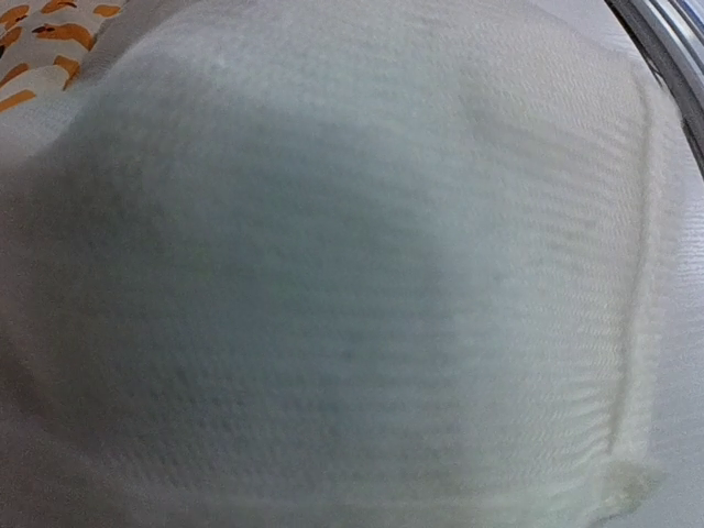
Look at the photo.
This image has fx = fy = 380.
Out of pixel (656, 325) and pixel (635, 70), the one further from the camera is pixel (635, 70).
The estimated distance from pixel (635, 70) to pixel (659, 266) is 134 mm.
Of pixel (607, 267) and pixel (607, 26), the one in front from the camera's view is pixel (607, 267).
From the viewpoint of this photo, pixel (659, 266) is 125 mm away.
